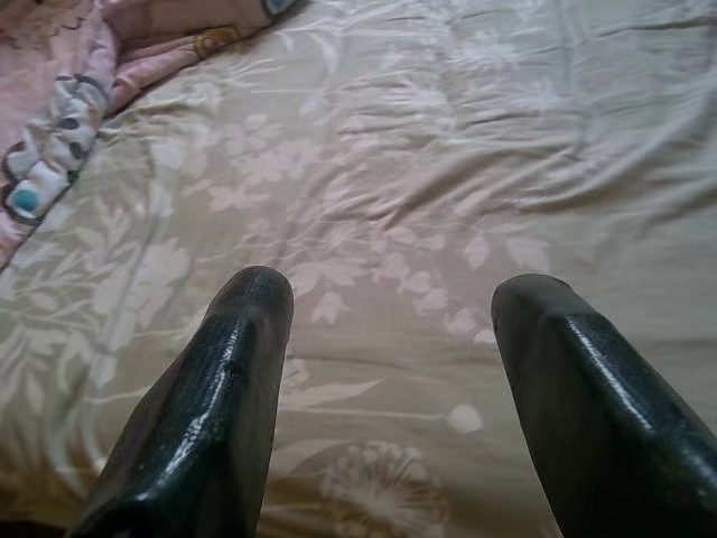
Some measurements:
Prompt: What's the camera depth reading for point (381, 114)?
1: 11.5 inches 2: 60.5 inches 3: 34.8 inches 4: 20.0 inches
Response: 4

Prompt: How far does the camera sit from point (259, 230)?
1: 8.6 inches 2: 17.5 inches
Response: 2

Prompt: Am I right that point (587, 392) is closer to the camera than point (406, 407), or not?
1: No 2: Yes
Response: 2

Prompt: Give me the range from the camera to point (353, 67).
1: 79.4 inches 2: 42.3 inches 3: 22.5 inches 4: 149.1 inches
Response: 3

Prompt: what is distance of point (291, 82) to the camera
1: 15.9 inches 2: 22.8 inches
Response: 2

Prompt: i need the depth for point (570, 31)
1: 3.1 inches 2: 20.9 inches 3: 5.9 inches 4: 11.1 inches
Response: 2

